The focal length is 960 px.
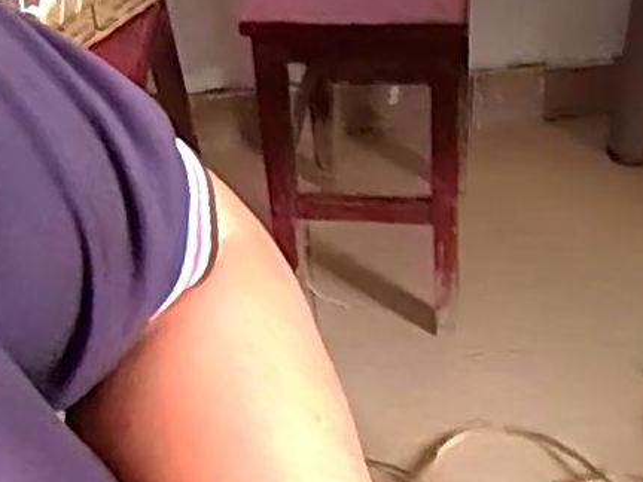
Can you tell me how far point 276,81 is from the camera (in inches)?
41.45

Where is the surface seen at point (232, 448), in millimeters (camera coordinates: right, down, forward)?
(-25, 59, 277)

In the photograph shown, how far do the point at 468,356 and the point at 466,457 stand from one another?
197 millimetres

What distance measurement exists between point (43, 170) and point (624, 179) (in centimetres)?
133.8

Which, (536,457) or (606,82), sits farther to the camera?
(606,82)

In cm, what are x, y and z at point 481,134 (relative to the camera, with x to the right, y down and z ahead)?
(25.6, -17.0, 153.8)

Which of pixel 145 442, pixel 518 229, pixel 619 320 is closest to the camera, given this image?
pixel 145 442

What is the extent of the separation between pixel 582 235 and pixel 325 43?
1.921 feet

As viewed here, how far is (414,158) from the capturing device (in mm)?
1626

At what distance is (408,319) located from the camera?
1340 mm

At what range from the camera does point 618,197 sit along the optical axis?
56.94 inches

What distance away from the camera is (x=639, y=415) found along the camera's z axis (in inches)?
47.08

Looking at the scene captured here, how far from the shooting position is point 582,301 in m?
1.330

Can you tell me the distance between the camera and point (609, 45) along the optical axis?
1504 mm

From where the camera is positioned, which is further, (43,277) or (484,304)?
(484,304)

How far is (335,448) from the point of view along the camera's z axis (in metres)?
0.289

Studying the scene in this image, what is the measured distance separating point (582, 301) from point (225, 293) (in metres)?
1.100

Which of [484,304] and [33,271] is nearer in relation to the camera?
[33,271]

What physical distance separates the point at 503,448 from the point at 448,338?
0.224m

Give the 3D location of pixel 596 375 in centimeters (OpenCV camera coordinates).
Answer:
(35.2, 17.3, 125.1)

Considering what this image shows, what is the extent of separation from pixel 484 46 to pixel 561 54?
12.3 centimetres

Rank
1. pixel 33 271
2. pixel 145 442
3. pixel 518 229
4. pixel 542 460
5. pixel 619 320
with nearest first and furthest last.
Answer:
pixel 33 271, pixel 145 442, pixel 542 460, pixel 619 320, pixel 518 229

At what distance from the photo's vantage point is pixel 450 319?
1.264 meters
